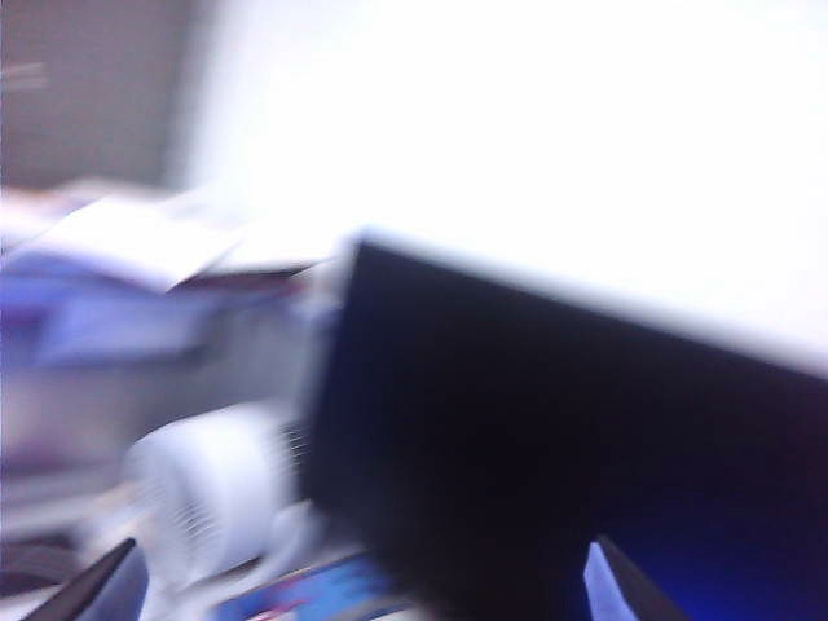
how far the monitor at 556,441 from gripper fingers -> ~39.5 centimetres
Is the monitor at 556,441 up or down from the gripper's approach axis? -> down
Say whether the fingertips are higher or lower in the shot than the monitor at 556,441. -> lower
